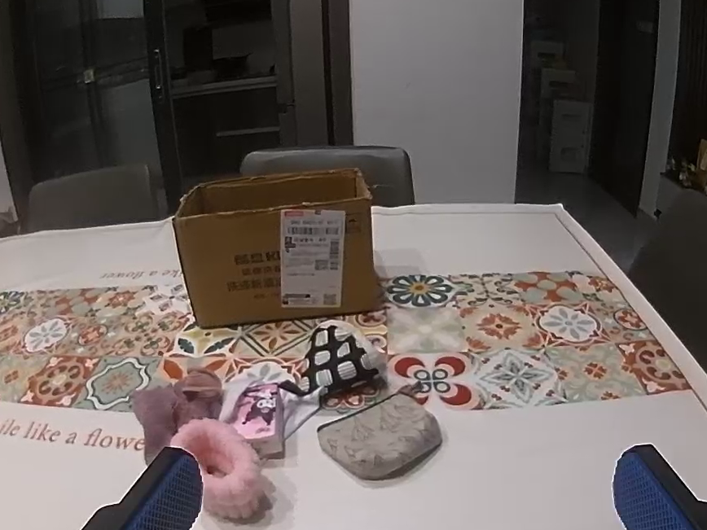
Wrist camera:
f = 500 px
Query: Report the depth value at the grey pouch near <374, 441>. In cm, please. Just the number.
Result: 41.8
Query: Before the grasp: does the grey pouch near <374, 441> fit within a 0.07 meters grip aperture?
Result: no
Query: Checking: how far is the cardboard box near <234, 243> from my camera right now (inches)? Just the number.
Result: 21.5
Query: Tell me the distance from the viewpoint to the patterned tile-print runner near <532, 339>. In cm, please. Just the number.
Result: 57.4
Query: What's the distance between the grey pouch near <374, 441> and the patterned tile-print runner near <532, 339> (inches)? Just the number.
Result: 9.7
